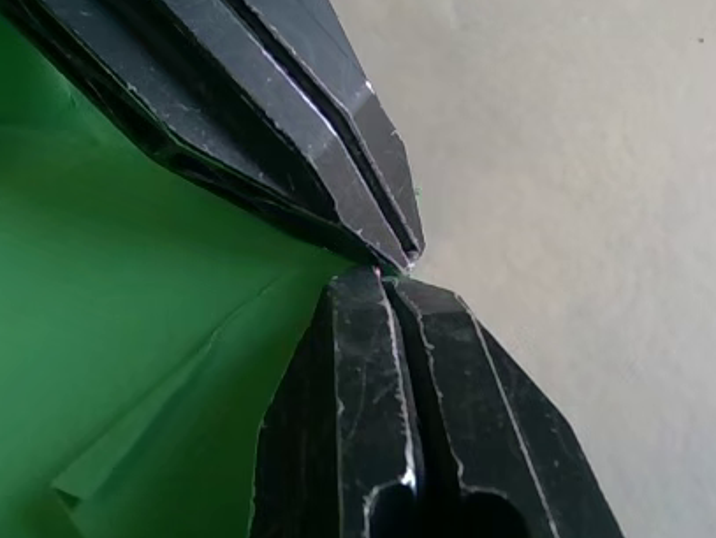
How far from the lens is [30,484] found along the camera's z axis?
0.086 metres

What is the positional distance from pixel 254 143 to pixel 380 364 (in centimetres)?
3.6

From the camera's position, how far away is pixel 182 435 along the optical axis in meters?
0.089

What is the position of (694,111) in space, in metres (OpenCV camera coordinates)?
(0.064, -0.030, 0.130)

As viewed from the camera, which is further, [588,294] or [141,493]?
[588,294]

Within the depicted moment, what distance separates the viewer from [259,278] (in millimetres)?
107

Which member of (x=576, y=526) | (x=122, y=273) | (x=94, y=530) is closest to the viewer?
(x=576, y=526)

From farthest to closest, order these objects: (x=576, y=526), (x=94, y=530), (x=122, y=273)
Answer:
(x=122, y=273) > (x=94, y=530) > (x=576, y=526)

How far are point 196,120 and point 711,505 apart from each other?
3.35 inches

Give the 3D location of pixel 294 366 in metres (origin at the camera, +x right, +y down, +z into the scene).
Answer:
(-0.007, 0.011, 0.077)

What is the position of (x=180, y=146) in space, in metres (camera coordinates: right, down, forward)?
(-0.024, -0.016, 0.090)

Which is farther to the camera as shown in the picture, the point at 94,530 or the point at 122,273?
the point at 122,273

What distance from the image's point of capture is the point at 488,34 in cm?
13.4

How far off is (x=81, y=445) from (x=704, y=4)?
150 millimetres

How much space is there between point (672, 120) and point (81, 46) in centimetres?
10.4

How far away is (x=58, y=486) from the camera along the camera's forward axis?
86 millimetres

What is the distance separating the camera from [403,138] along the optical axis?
0.394 feet

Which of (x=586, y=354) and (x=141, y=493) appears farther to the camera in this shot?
(x=586, y=354)

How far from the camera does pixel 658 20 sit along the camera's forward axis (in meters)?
0.142

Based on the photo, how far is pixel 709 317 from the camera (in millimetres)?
109

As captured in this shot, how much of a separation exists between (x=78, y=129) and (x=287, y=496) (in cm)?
7.8

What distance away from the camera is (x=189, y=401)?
9.2cm
